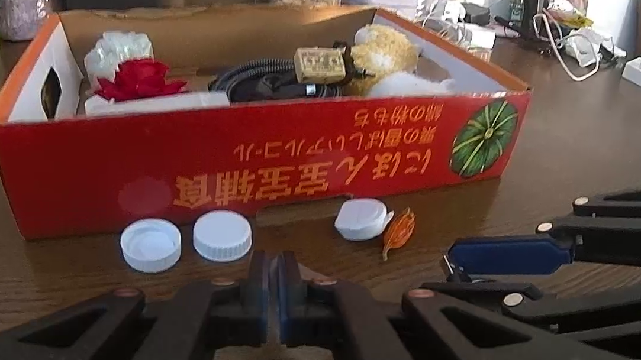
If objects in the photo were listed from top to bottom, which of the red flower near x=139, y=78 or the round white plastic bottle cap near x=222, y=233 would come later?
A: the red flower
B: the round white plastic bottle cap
B
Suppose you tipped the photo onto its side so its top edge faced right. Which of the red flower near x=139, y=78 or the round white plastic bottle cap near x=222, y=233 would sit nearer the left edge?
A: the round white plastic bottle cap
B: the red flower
A
